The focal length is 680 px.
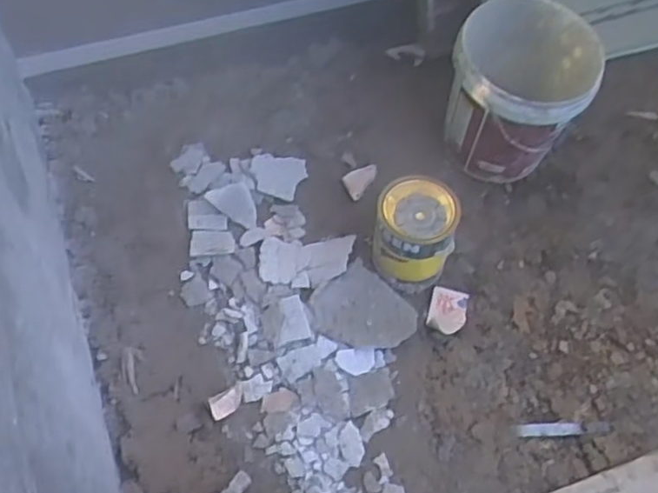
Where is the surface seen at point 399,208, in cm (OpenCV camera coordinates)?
(13.2, -7.2, 127.0)

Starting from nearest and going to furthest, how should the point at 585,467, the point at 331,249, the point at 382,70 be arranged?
the point at 585,467 → the point at 331,249 → the point at 382,70

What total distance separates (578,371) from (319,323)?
52.5 cm

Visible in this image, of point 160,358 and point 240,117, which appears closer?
point 160,358

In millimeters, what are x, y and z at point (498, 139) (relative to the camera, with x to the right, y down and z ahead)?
(338, -213, 1349)

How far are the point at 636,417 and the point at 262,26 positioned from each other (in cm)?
117.4

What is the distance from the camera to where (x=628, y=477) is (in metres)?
1.24

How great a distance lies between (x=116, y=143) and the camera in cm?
153.4

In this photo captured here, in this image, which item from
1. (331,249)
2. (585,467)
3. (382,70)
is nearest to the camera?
(585,467)

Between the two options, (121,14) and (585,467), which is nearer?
(585,467)

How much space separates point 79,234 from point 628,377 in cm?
115.0

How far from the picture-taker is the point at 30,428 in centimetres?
82.2

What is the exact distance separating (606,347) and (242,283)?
745mm

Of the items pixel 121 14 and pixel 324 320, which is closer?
pixel 324 320

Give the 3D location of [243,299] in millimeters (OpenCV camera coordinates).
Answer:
(-171, 106, 1361)

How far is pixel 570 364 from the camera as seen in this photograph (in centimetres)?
134.1

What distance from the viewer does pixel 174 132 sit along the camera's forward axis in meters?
1.55

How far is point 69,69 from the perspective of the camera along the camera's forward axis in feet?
5.03

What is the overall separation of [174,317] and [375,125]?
65.5 centimetres

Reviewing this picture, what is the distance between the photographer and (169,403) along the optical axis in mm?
1293

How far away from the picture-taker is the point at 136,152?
1528mm

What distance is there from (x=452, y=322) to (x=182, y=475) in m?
0.60

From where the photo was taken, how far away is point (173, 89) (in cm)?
159.2
